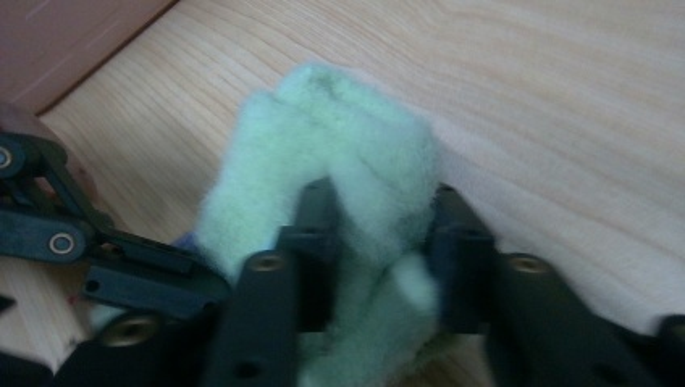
Pixel (100, 18) vs pixel (155, 226): is the first one farther from the camera? Yes or no?
Yes
Estimate the true distance between pixel (155, 226) and pixel (449, 349). Roughly is fine. Reply in plain English.
Just about 13cm.
I need to know which is nearer the camera, pixel (89, 60) or pixel (173, 208). Reply in plain English.
The nearer one is pixel (173, 208).
